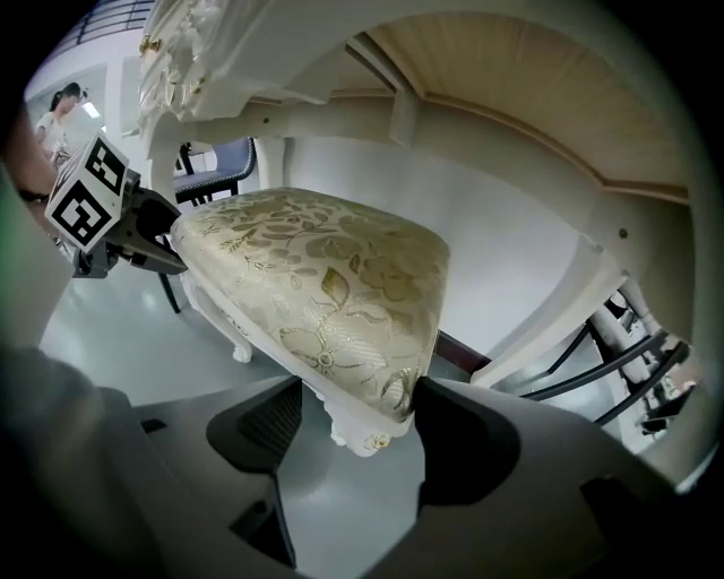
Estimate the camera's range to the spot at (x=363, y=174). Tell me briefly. The spot at (x=363, y=174) sits 15.8 in from the camera.
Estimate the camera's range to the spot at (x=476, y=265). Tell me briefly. The spot at (x=476, y=265) sits 14.1 in from the camera.
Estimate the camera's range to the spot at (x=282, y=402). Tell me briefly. The spot at (x=282, y=402) sits 3.2 in from the camera.
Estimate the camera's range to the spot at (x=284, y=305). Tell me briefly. The spot at (x=284, y=305) sits 4.0 in from the camera.
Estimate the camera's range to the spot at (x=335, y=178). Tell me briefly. The spot at (x=335, y=178) sits 17.5 in from the camera.
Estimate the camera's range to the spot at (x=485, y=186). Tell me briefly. The spot at (x=485, y=186) sits 10.6 in from the camera.
